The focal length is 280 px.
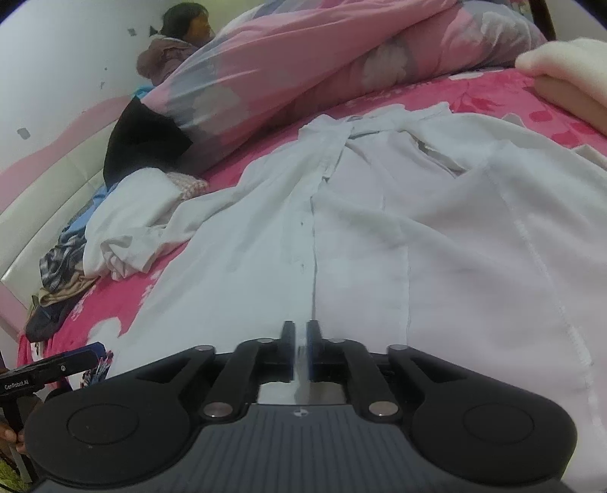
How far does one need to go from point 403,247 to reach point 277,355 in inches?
5.45

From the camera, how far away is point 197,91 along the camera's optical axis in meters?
0.51

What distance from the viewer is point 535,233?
13.7cm

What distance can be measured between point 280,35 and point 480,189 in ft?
1.59

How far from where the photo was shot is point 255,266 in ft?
0.91

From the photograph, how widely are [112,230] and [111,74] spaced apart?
1.61 metres

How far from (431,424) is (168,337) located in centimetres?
26.2

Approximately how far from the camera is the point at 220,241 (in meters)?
0.35

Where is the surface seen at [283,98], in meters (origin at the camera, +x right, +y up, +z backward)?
(-0.042, 0.363, -0.552)

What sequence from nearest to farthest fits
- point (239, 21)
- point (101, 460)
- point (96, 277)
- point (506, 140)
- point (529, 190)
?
point (101, 460) → point (529, 190) → point (506, 140) → point (239, 21) → point (96, 277)

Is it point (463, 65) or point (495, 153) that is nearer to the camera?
point (495, 153)

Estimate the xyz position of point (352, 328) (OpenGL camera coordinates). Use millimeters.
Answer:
(32, -43, -177)

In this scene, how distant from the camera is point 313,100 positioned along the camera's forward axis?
603mm

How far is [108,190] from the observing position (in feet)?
2.05

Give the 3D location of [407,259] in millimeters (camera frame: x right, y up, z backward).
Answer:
(74, 2, -189)

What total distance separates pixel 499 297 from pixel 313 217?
19.9 cm

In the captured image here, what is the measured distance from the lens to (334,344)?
0.10m

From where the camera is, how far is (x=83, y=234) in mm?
549

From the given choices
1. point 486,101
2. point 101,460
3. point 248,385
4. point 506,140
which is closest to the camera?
point 101,460

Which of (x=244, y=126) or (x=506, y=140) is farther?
(x=244, y=126)

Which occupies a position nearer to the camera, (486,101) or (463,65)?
(486,101)

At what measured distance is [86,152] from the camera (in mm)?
1059

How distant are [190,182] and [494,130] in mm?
537
